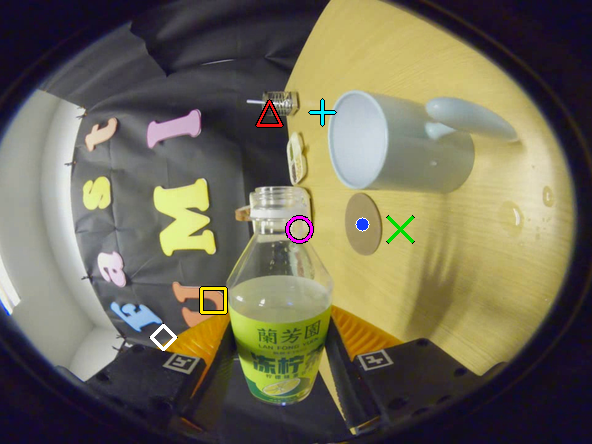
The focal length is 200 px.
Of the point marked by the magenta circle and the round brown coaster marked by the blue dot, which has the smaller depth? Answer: The point marked by the magenta circle.
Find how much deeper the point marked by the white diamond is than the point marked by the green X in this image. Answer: 62.9 centimetres.
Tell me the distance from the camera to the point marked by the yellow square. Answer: 85.6 centimetres.
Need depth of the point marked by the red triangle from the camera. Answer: 53.0 centimetres.
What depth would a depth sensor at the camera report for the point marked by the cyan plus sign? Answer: 36.6 centimetres.
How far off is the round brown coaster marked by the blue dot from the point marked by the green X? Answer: 7.9 centimetres.
